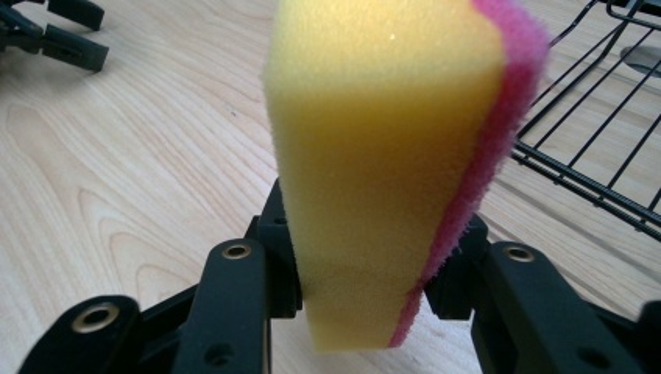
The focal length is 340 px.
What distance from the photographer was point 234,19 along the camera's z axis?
0.340m

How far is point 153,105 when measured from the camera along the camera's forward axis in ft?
0.852

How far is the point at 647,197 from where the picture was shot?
0.195 meters

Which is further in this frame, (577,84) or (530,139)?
(577,84)

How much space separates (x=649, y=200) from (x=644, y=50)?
0.576ft

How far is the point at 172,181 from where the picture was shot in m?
0.211

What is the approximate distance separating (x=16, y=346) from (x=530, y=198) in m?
0.269

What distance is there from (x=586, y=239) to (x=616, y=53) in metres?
0.206

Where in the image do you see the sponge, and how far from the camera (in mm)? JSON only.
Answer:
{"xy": [390, 172], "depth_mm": 42}

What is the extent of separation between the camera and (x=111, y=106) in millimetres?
259

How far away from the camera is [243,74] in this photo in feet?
0.921

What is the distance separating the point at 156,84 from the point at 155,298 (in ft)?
0.610

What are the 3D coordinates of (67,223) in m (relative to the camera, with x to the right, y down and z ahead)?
(-0.151, 0.021, 0.194)

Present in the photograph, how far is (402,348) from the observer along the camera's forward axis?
0.148 meters

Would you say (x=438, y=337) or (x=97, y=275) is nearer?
(x=438, y=337)

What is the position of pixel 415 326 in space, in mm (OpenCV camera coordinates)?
(39, 64, 154)

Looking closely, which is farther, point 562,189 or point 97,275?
point 562,189

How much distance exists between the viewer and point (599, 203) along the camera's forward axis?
149 mm
